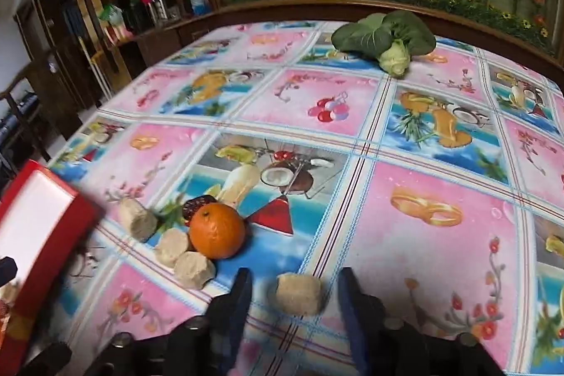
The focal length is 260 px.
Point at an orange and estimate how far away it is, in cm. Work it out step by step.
Pixel: (217, 230)
Endpoints: (192, 215), (242, 246)
Apparent size = √((242 - 192)² + (246 - 215)²) = 59 px
Physical size ≈ 3.4 cm
Depth = focal length × physical size / apparent size = 260 × 3.4 / 59 = 15.0 cm
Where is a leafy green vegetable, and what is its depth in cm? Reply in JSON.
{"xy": [387, 40], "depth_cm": 25.1}
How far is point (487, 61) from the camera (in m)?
0.272
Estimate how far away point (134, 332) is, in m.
0.129
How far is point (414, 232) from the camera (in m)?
0.150
